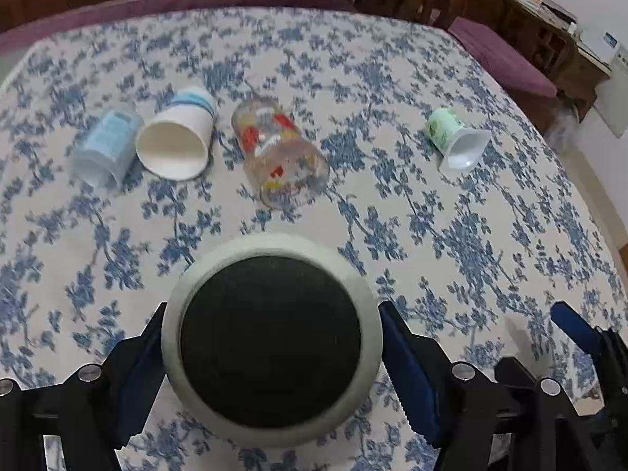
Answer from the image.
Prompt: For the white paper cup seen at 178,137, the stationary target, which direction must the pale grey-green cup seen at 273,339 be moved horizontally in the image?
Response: left

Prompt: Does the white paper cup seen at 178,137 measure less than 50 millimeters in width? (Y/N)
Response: N.

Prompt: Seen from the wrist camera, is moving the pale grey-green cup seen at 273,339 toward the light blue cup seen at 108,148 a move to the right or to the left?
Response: left

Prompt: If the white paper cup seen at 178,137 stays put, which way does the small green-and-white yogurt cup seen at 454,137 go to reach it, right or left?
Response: left

